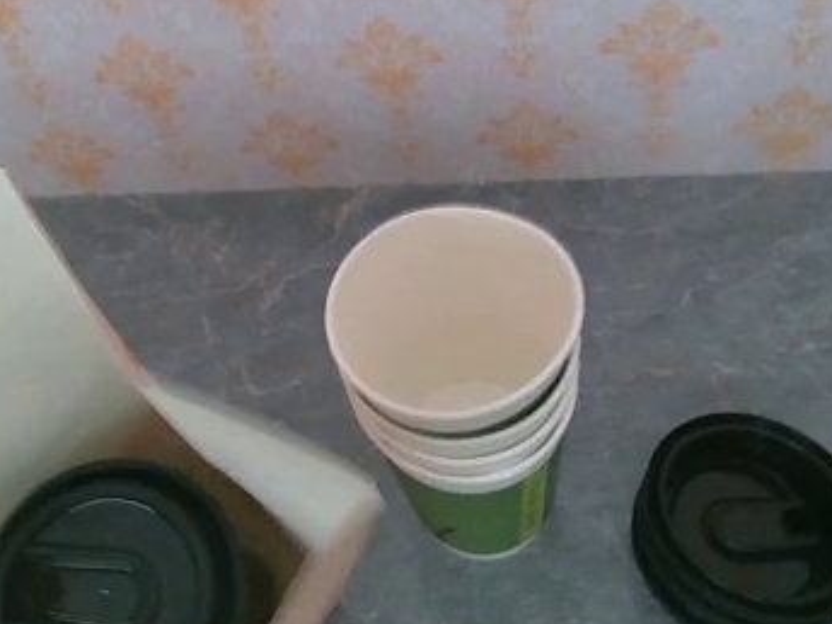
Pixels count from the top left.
Q: So is the coffee lid located at (107, 596) left of the fingers, or right of them? Tell me briefly.
A: Easy: left.
Q: How far must I push the gripper forward so the fingertips line up with the coffee lid located at (107, 596)? Tell me briefly.
A: 151 mm in the pointing direction.
